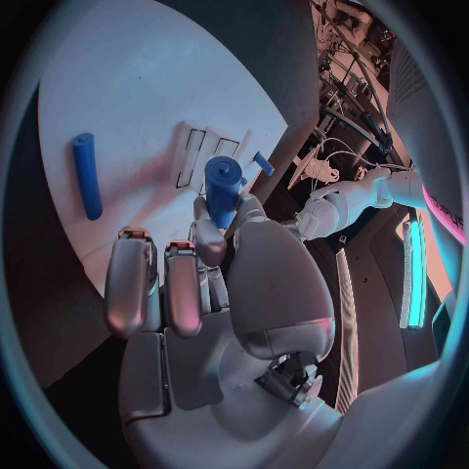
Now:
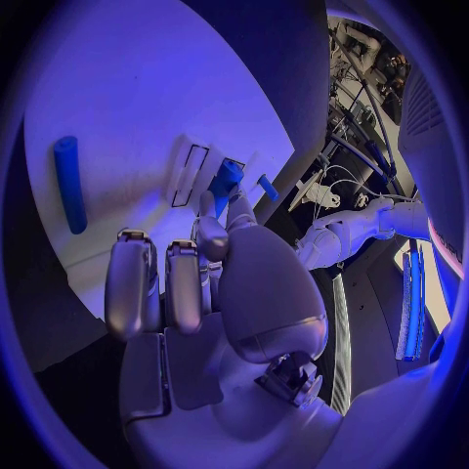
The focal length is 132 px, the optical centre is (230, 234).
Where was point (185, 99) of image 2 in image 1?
[182, 90]
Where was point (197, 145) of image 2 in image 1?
[196, 129]
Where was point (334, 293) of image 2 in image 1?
[338, 269]
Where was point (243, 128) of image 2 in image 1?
[236, 110]
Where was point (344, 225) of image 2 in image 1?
[341, 195]
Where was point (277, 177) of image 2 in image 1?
[273, 153]
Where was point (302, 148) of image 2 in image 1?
[295, 123]
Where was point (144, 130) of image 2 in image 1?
[149, 121]
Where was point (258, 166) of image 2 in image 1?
[253, 144]
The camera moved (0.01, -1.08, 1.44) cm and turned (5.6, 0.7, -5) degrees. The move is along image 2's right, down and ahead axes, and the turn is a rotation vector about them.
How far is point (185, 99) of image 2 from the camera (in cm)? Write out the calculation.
Same point in image 1: (182, 90)
Lens distortion: too large to triangulate
Depth ≈ 6.7 cm
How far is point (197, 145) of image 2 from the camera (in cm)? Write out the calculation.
Same point in image 1: (196, 129)
Lens distortion: too large to triangulate
Depth ≈ 8.9 cm
